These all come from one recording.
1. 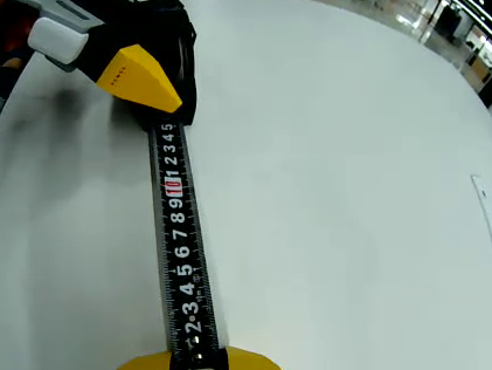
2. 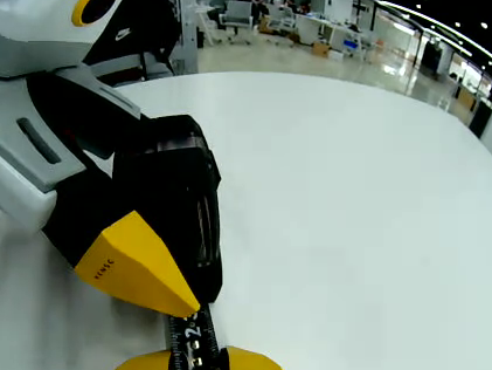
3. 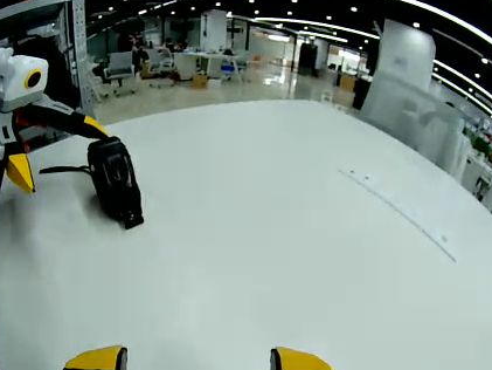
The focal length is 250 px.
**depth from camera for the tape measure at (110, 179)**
25.2 cm

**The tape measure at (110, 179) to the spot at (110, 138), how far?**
6.1 cm

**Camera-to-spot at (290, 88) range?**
461.7 cm

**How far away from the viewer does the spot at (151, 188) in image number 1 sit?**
15.0 cm

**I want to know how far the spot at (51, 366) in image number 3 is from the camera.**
10.7 cm

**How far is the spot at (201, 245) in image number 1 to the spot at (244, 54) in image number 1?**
20.6 cm

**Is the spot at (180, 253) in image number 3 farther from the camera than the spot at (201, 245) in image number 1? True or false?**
true

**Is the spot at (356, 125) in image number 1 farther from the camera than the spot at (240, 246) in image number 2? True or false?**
true

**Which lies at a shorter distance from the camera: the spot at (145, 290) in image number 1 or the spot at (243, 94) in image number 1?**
the spot at (145, 290) in image number 1

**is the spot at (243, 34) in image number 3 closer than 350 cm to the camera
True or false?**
false

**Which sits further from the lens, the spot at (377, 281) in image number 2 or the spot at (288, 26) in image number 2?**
the spot at (288, 26) in image number 2

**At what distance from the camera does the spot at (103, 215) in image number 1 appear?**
13.6 cm

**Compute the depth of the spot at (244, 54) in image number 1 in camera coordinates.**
23.7 cm

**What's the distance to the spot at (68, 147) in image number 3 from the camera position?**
42.5 cm

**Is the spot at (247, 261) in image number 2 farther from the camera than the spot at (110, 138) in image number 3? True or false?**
false

